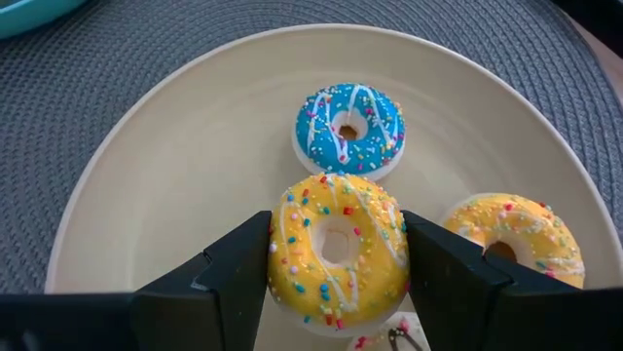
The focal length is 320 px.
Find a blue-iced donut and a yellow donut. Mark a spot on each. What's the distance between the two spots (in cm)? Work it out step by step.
Blue-iced donut: pixel (351, 105), depth ~ 14.4 cm
Yellow donut: pixel (494, 218), depth ~ 12.0 cm
Difference across the image ~ 7.0 cm
Depth difference = 14.4 - 12.0 = 2.4 cm
Total distance = sqrt(difference across the image**2 + depth difference**2) = sqrt(7.0**2 + 2.4**2) = 7.4 cm
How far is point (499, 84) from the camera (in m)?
0.140
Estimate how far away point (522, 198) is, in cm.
12.1
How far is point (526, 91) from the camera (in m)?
0.174
